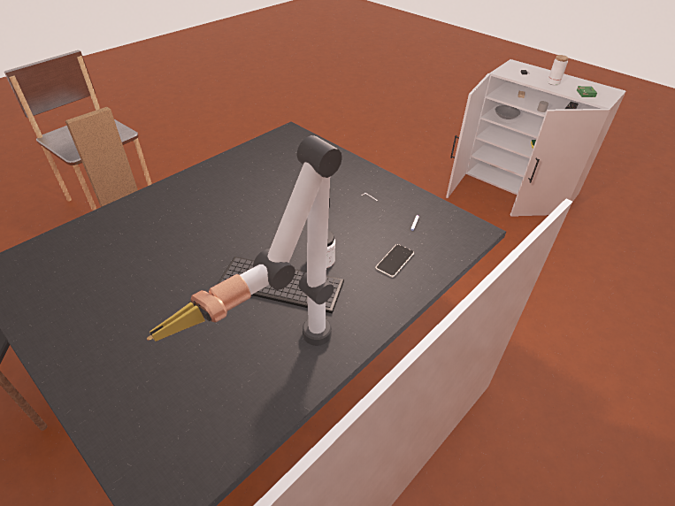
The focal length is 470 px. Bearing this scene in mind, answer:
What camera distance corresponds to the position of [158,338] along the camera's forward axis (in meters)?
0.83

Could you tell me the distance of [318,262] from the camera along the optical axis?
105.4 centimetres

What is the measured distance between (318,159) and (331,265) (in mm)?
630

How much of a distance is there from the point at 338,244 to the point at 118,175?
1.38 m

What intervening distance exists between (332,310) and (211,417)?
421 millimetres

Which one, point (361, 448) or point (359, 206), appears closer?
point (361, 448)

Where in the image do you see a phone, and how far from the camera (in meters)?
(395, 260), 1.477 meters

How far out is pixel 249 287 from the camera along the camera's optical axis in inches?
35.54

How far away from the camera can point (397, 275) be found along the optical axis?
4.725 ft

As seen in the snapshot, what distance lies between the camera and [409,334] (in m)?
2.31

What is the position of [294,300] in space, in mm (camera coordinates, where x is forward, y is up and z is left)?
(1340, -136, 125)

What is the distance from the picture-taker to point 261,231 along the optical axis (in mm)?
1580

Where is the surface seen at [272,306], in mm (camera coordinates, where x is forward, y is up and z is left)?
(1340, -154, 189)

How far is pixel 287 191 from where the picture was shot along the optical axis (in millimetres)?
1749

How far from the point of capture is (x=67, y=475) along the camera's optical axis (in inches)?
70.55

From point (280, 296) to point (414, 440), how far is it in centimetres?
60.8

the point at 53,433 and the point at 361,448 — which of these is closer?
the point at 361,448

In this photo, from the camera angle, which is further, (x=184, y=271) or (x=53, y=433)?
(x=53, y=433)
